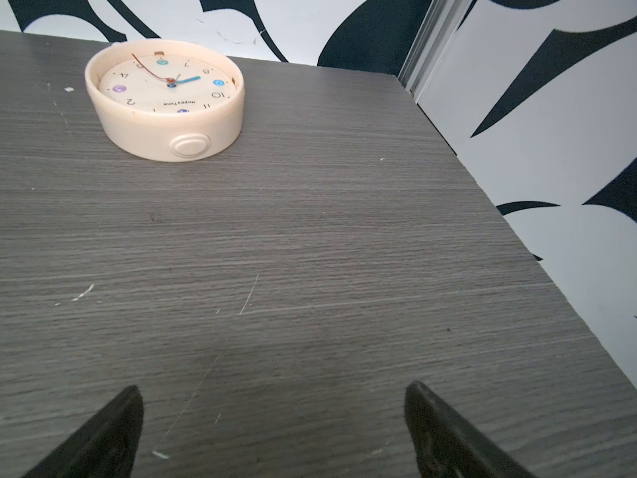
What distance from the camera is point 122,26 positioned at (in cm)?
29.5

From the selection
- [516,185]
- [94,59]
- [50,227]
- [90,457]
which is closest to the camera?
[90,457]

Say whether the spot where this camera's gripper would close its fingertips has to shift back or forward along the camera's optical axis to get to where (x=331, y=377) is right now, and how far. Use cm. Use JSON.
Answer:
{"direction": "forward", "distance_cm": 5.4}

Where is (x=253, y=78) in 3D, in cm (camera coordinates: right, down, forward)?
(-8.4, -19.2, 33.1)

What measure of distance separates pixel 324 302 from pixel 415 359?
0.203ft

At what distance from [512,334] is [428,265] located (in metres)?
0.066

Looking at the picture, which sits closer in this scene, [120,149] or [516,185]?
[120,149]

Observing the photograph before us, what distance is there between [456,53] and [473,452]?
439 millimetres

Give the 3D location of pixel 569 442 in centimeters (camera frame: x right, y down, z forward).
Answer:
(13.8, 10.6, 17.0)

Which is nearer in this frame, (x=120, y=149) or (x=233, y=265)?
(x=233, y=265)

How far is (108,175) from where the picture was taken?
0.596 feet

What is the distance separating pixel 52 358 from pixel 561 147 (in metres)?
0.420

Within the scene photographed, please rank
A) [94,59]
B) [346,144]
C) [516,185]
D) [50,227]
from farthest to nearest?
[516,185] → [346,144] → [94,59] → [50,227]

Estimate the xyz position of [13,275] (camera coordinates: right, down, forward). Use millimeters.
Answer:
(-171, 19, 127)

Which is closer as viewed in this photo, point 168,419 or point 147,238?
point 168,419

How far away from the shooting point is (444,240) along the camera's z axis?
0.798 ft

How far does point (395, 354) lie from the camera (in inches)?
6.59

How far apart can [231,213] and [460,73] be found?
35.9 centimetres

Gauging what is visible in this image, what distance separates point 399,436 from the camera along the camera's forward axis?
0.141 meters

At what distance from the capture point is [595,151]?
0.268m

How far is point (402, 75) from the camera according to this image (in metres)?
0.431

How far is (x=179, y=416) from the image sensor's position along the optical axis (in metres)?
0.117

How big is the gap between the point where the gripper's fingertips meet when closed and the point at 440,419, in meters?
0.049

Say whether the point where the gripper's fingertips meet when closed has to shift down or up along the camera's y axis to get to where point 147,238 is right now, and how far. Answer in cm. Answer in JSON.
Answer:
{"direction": "up", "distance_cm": 5.0}

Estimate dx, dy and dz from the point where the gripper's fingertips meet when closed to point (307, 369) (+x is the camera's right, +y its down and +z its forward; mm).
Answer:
(7, 16, 53)

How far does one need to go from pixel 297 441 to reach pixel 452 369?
0.102 m

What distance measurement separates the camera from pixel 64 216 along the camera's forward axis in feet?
0.507
